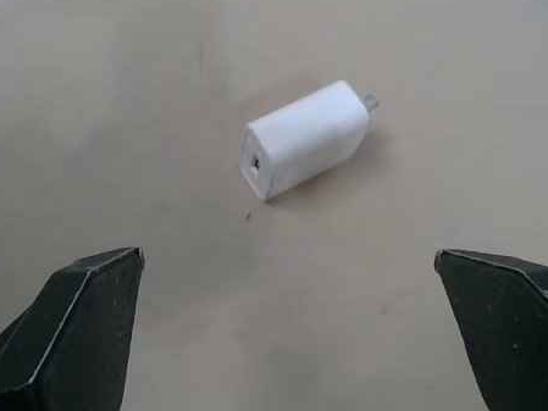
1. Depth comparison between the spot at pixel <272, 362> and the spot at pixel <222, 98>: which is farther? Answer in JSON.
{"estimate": "spot at pixel <222, 98>"}
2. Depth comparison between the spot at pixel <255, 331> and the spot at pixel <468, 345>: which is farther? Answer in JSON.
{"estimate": "spot at pixel <255, 331>"}
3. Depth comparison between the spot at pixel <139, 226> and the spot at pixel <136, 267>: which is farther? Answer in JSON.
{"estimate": "spot at pixel <139, 226>"}
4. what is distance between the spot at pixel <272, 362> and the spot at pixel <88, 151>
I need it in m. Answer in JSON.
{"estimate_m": 0.116}
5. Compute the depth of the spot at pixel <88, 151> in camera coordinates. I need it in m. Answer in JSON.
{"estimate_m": 0.201}
